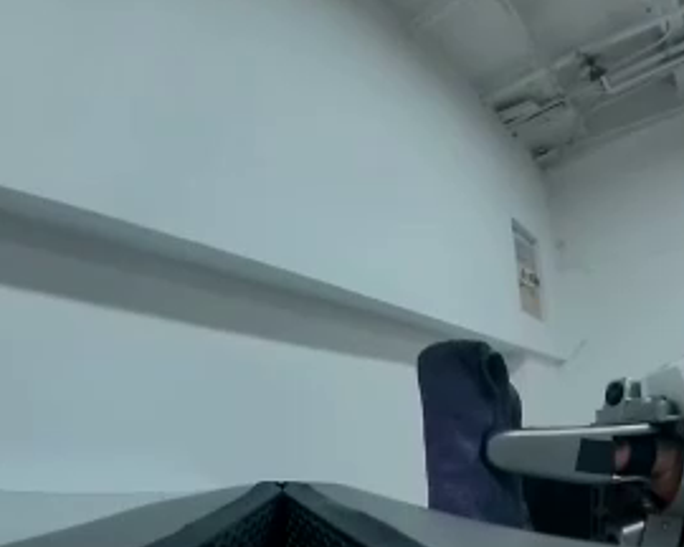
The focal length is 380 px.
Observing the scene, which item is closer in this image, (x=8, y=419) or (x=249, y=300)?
(x=8, y=419)

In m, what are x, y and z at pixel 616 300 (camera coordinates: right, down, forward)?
(1.903, 0.160, 2.421)

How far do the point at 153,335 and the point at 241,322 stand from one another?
0.836 feet

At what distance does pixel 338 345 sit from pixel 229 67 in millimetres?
927

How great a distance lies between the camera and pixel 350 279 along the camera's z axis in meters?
1.127

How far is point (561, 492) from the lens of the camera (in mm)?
232

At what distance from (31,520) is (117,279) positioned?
1.996 ft

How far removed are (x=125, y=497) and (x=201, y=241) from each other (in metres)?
0.559

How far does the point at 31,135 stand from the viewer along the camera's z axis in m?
0.592

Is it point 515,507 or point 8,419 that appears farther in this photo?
point 8,419

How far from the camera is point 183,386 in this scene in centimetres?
86.1

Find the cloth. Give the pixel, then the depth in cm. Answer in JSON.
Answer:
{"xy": [469, 429], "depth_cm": 22.6}

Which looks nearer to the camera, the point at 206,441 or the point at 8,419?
the point at 8,419

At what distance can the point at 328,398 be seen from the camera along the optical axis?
1.172m

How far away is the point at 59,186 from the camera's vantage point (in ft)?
2.026

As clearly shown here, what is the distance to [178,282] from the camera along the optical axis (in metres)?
0.917

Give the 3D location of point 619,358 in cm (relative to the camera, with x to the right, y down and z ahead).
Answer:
(187.7, 53.7, 231.5)

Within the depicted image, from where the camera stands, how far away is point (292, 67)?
1.185 meters
